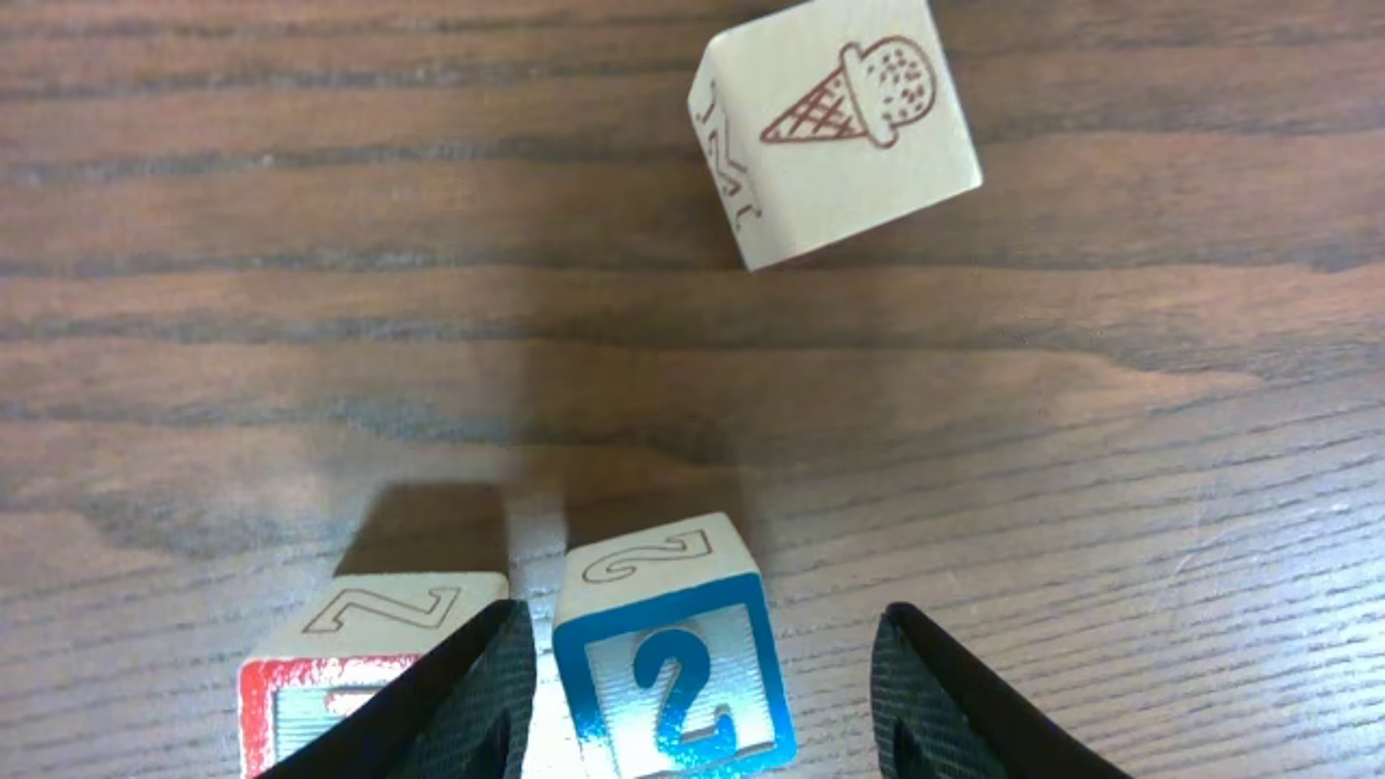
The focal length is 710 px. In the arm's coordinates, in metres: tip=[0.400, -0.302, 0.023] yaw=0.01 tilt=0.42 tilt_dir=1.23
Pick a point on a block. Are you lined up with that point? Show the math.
Block: pixel (665, 656)
Going straight down, the gripper lands at: (691, 638)
Gap right in the picture ~ -0.004 m
Gap up in the picture ~ -0.002 m
Picture right, in the arm's axes = (cos(yaw), sin(yaw)) = (cos(0.01), sin(0.01)) = (1.000, 0.010)
Picture up, in the arm's axes = (-sin(yaw), cos(yaw)) = (-0.010, 1.000)
Move = gap right * picture right + gap up * picture up = -0.004 * (1.000, 0.010) + (-0.002) * (-0.010, 1.000) = (-0.004, -0.002) m
Target = tip + move = (0.400, -0.302) + (-0.004, -0.002) = (0.396, -0.304) m
Distance to move = sqrt((-0.004)**2 + (-0.002)**2) = 0.004 m
Lined up (within 0.02 m)? 0.004 < 0.02, so yes
